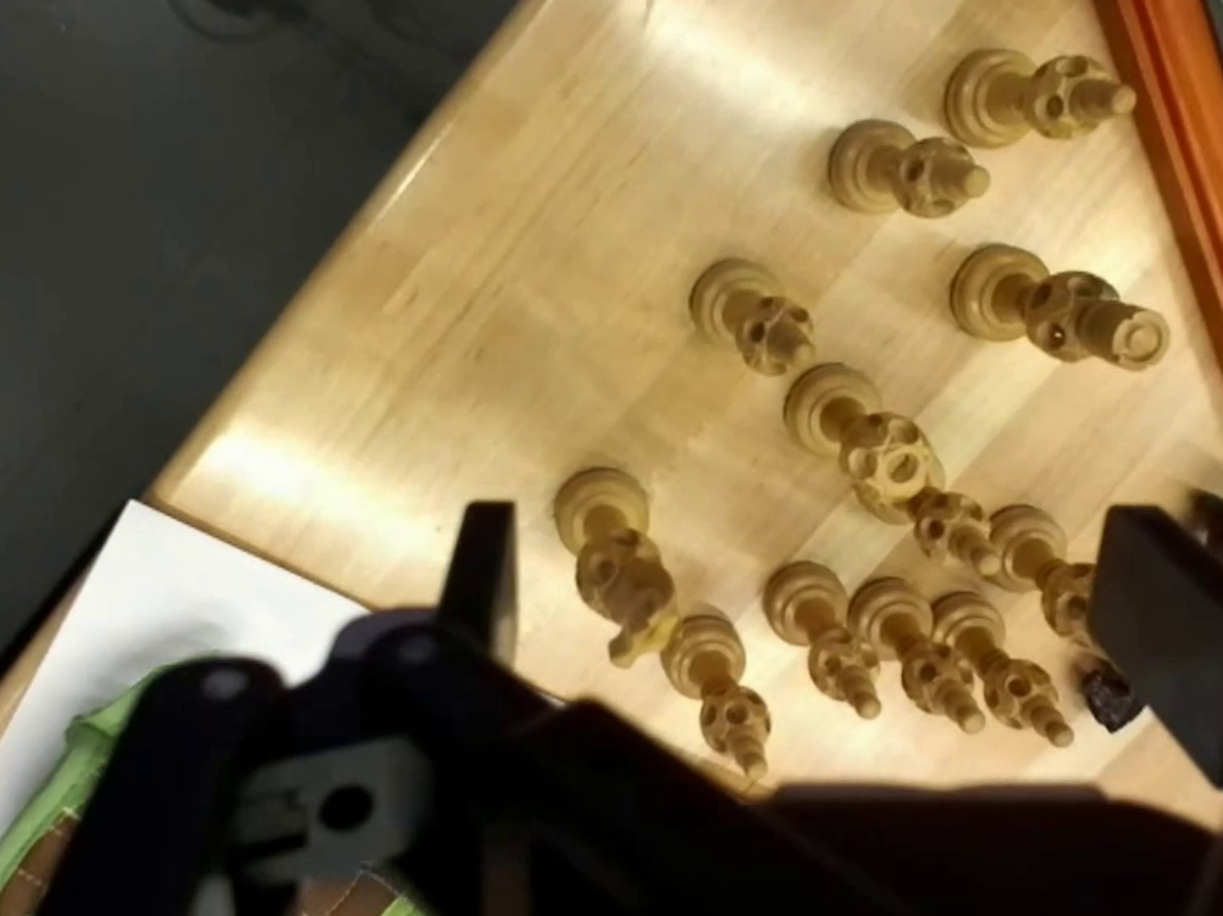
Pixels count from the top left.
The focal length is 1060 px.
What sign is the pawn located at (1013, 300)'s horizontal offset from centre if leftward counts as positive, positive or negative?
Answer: negative
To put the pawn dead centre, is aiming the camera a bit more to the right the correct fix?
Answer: yes
